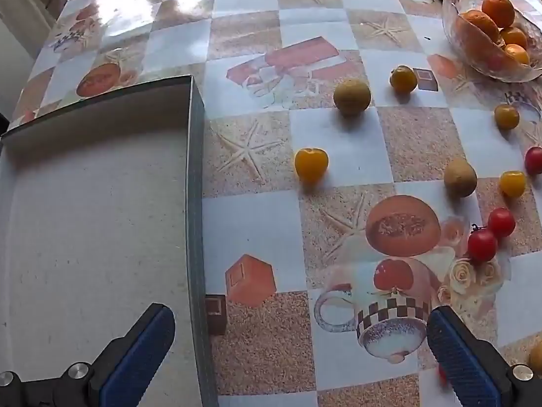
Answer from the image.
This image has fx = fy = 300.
### width of the yellow tomato at pixel (310, 163)?
A: 1cm
B: 2cm
B

### how far is the red cherry tomato at pixel (499, 221) from the white tray at pixel (86, 225) in real life
A: 16cm
B: 29cm
B

